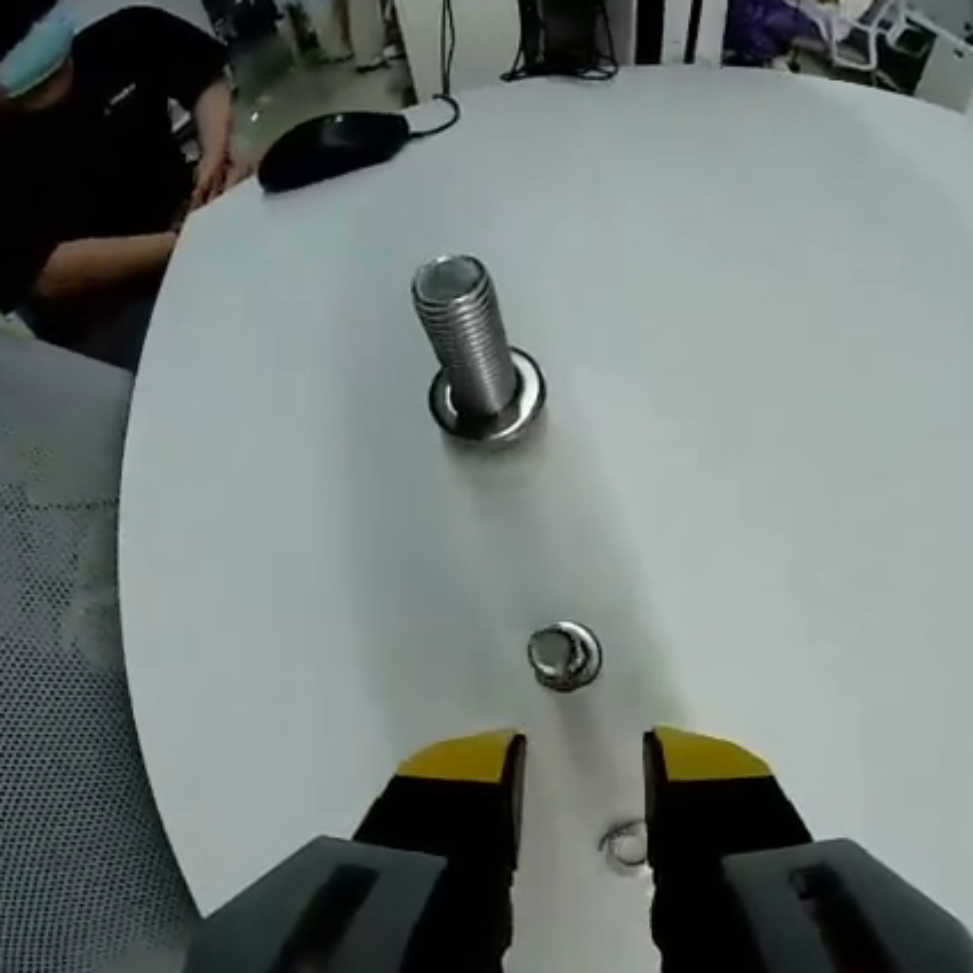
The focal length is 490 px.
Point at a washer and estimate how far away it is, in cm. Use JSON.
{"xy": [565, 655], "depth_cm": 13.8}
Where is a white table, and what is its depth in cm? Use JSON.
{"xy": [880, 430], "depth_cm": 15.8}
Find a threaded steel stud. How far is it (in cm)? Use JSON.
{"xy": [462, 329], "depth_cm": 11.1}
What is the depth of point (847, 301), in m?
0.177
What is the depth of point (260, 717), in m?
0.139
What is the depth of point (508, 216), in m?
0.202
